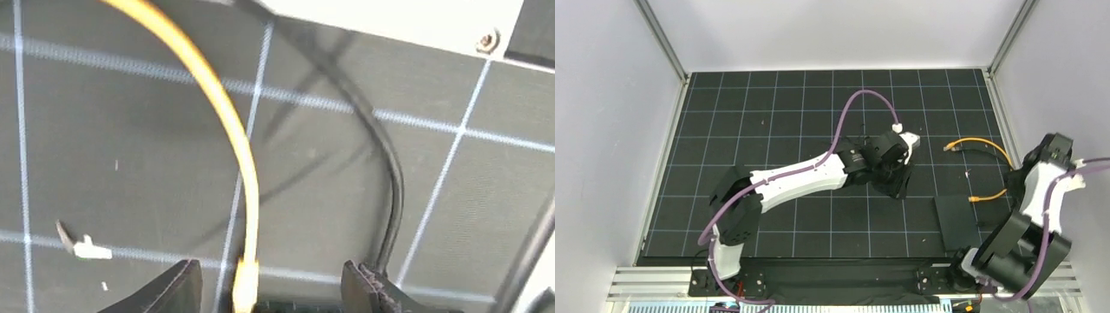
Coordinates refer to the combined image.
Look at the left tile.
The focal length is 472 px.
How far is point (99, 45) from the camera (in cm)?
21.2
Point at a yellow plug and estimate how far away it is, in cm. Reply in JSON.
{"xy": [244, 289], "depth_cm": 26.3}
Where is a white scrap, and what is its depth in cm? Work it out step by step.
Pixel: (88, 248)
Opposite edges: (58, 235), (110, 259)
Apparent size = sqrt((110 - 58)^2 + (259 - 235)^2) = 57 px
Real size ≈ 3.0 cm
Distance from the camera = focal length * real size / apparent size = 472 * 3.0 / 57 = 24.8 cm
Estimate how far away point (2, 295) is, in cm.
27.4
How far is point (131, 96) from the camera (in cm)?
22.5
